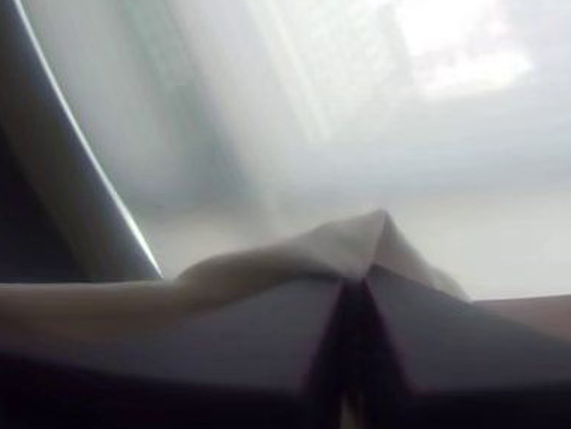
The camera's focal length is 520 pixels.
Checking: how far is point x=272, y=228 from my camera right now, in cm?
It's about 114.4 cm away.
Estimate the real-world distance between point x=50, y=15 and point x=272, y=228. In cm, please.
Just about 78.9 cm.
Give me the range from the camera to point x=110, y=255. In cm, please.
Around 171.0 cm.
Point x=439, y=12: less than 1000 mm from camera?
yes
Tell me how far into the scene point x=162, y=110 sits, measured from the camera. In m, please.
Roughly 1.110 m from the viewpoint.
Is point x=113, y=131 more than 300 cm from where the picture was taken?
no
